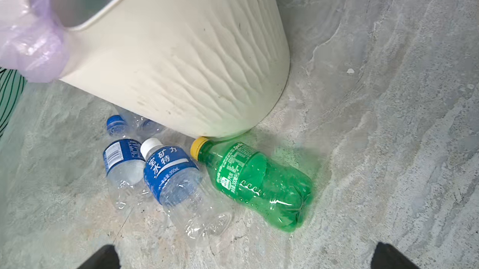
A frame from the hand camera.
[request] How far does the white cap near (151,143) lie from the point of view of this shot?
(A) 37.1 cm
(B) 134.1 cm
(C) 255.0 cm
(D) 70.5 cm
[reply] (A)
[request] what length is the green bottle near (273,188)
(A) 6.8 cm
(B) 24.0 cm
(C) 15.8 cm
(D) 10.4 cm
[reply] (C)
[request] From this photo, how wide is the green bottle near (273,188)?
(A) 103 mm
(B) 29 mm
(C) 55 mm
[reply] (C)
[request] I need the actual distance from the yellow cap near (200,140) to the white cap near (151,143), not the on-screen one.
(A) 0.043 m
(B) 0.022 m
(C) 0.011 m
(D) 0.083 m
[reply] (D)
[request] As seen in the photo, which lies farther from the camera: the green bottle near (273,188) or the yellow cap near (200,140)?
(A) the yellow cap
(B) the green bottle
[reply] (A)
